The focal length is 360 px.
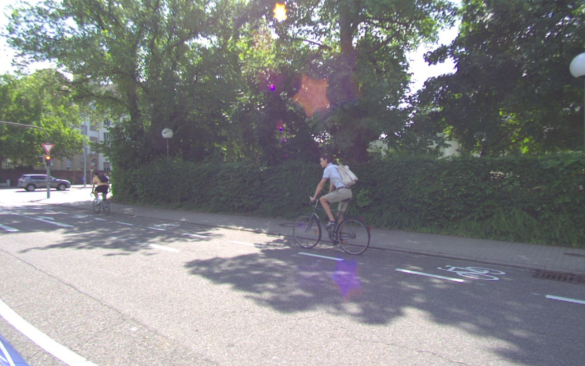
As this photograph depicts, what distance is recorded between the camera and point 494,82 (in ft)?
33.4

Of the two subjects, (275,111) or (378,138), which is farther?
(275,111)

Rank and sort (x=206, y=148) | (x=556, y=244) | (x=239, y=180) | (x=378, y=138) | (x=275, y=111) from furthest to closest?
(x=206, y=148) → (x=239, y=180) → (x=275, y=111) → (x=378, y=138) → (x=556, y=244)

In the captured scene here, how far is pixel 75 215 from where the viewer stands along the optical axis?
1542 centimetres

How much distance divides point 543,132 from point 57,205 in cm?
2445

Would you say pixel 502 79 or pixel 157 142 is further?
pixel 157 142

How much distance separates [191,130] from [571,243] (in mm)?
19387

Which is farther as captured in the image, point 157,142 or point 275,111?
point 157,142

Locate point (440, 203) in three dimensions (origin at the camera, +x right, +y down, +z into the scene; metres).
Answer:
(3.68, 0.48, 9.00)

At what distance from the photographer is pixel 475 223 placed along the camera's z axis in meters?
8.51

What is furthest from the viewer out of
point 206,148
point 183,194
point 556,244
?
point 206,148

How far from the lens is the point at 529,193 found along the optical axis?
7.78m

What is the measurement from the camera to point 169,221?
12.9 metres

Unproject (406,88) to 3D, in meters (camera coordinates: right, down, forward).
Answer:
(3.35, -2.70, 10.50)

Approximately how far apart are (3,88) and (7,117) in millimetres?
5097

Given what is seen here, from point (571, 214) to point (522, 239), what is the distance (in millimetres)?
1023

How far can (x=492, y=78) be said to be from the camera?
10.3m

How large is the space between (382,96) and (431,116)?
589 cm

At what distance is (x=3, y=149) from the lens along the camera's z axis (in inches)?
1820

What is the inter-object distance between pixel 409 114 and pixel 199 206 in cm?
947

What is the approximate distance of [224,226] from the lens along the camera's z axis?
1112 centimetres

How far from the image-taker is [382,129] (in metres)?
9.73

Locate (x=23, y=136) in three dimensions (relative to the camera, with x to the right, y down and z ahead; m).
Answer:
(-36.68, -6.22, 48.11)
